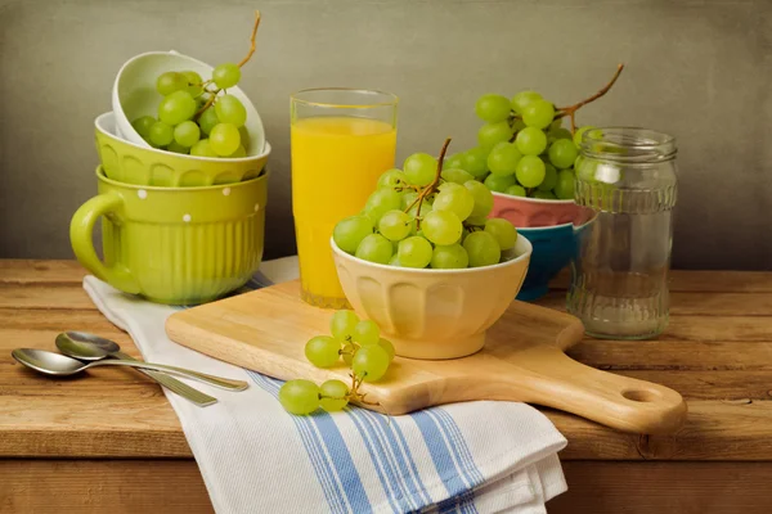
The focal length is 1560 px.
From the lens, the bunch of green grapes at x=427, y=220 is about 884 mm away.
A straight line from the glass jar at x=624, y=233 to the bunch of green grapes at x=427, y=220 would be 192 mm long.
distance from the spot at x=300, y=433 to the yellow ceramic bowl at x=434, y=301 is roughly 112 mm
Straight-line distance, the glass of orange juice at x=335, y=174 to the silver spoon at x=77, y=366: 199 mm.
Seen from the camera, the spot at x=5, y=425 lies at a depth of 848 mm.
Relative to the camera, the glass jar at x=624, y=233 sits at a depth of 1022 mm.
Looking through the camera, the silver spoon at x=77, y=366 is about 920 mm away.
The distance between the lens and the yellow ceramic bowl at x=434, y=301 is 895 mm.
